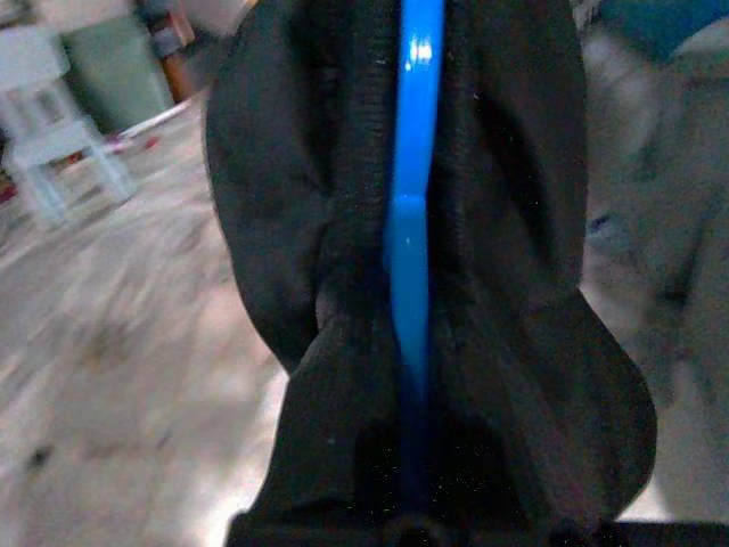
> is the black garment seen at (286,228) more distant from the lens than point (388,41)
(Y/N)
Y
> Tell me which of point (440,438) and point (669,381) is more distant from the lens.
point (669,381)
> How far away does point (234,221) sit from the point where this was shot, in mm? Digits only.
128
